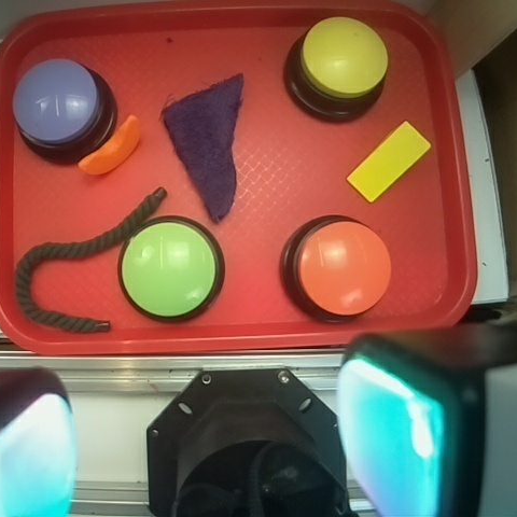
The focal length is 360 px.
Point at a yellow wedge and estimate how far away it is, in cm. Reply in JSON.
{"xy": [388, 162], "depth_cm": 29.8}
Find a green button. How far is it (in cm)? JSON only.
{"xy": [170, 266], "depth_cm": 25.7}
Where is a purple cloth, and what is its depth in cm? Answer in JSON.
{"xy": [209, 139], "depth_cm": 29.9}
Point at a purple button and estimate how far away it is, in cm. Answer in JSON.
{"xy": [57, 102], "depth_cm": 26.7}
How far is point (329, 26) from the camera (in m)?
0.278
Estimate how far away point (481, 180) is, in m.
0.316
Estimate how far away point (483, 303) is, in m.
0.308
